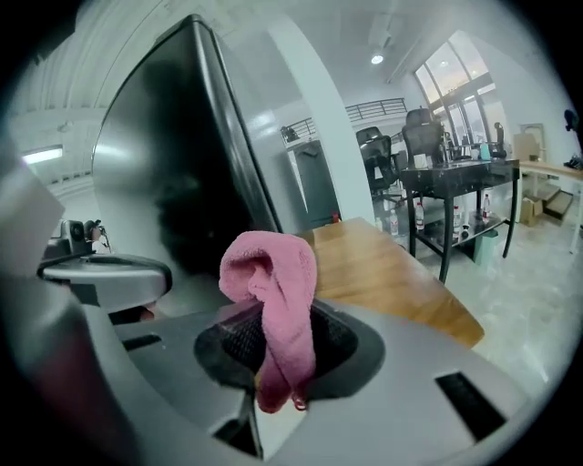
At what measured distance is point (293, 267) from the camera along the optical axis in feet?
0.290

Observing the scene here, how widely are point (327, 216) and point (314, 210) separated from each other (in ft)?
0.456

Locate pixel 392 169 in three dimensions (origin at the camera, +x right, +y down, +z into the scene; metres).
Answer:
(1.361, -0.791, 1.470)

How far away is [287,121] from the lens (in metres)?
5.537

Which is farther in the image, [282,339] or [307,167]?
[307,167]

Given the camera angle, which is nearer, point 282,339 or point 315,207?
point 282,339

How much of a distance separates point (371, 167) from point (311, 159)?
1.030 meters

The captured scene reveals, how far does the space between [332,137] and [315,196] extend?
624 millimetres

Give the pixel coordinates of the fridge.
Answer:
(173, 173)

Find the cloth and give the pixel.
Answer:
(272, 299)

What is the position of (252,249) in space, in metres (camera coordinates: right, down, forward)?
(-0.026, 0.015, 0.099)

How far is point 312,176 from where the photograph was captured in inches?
50.07

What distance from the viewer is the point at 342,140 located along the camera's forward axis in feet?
2.416

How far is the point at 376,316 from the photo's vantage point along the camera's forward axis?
6.3 cm

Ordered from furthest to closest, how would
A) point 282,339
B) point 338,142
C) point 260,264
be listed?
point 338,142
point 260,264
point 282,339

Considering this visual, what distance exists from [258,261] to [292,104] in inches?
299.89

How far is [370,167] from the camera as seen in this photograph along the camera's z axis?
1647mm

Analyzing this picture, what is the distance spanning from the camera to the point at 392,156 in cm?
139.7

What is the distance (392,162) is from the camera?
1438 millimetres
